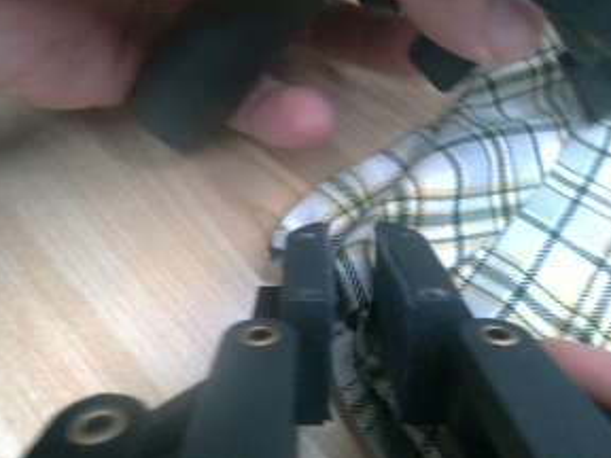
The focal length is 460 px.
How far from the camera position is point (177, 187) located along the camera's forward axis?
0.122 m

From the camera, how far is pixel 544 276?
11.2 cm

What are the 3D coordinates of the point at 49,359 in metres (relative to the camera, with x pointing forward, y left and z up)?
(0.094, 0.052, -0.027)

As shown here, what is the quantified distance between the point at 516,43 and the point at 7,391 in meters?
0.121

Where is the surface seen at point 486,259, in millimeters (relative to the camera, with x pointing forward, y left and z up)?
(114, -45, -8)

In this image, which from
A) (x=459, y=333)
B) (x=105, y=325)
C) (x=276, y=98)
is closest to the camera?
(x=459, y=333)

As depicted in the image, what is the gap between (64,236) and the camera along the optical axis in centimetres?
11.0

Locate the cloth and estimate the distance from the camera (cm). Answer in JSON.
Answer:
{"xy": [353, 297], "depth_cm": 8.8}

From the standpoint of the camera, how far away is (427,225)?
11.0cm

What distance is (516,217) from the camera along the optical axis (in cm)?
12.1

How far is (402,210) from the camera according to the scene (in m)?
0.103

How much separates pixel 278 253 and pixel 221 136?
0.046 metres

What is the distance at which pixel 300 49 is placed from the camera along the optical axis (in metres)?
0.158

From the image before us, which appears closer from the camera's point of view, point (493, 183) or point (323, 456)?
point (323, 456)

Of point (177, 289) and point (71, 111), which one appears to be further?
point (71, 111)

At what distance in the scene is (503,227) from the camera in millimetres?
119

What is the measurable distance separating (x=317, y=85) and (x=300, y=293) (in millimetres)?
98

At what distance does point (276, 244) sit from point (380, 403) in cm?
4.2
